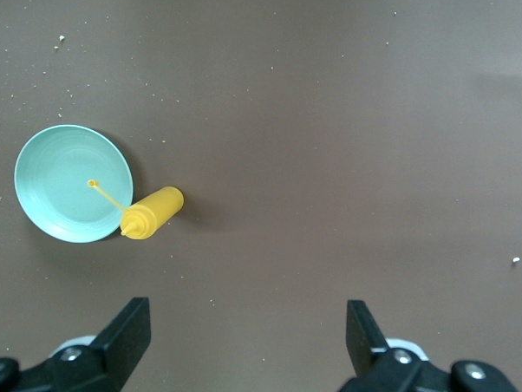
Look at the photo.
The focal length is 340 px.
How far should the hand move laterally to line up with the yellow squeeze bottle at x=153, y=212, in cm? Should be 14.6 centimeters left.
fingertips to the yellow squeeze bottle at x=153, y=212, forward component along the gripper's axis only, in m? 0.285 meters ahead.
